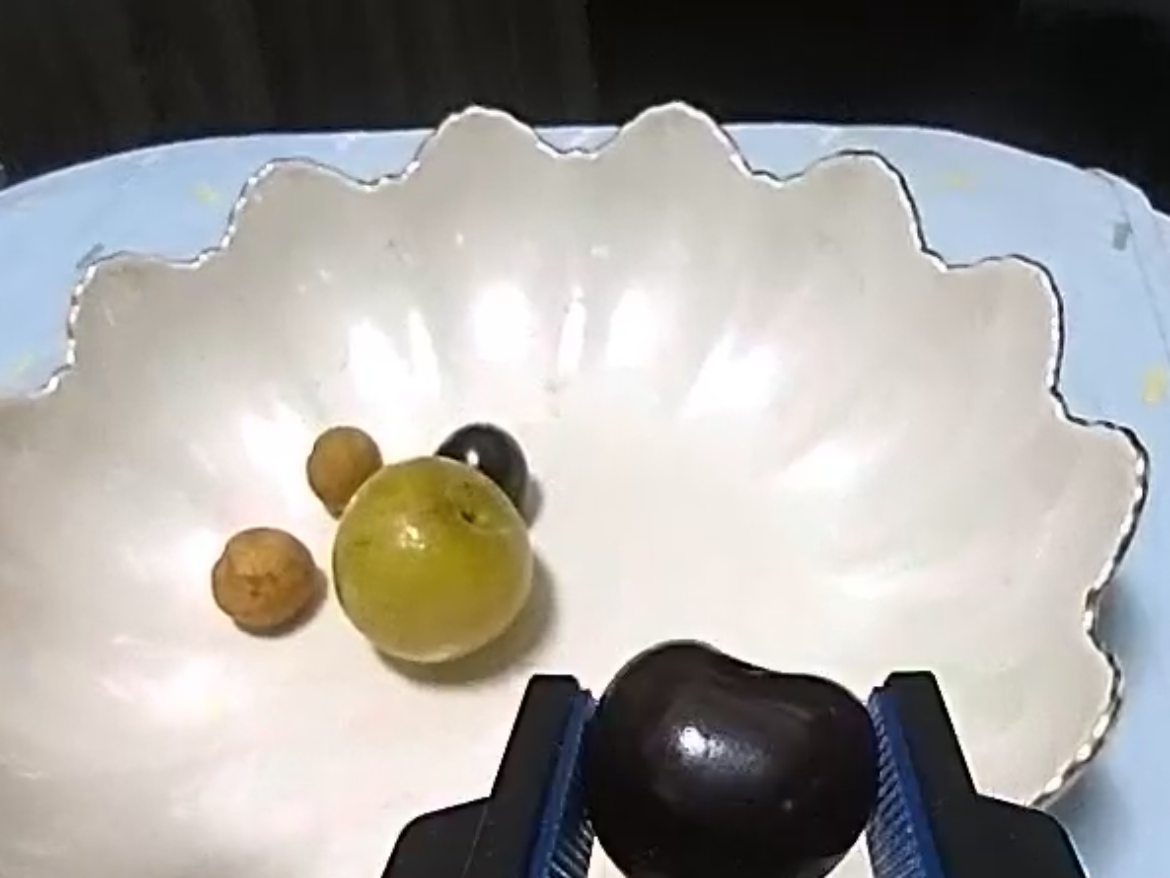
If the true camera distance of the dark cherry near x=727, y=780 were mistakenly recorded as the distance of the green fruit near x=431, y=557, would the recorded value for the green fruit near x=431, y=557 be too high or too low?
Too low.
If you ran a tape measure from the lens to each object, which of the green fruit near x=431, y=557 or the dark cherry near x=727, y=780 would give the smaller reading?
The dark cherry.
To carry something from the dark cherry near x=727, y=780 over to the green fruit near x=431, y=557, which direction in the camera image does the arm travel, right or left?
Left.
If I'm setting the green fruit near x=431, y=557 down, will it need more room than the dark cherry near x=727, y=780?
Yes.
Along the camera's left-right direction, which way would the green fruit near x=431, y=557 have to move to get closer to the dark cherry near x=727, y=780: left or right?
Right.
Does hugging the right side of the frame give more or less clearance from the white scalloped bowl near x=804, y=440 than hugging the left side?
Less.
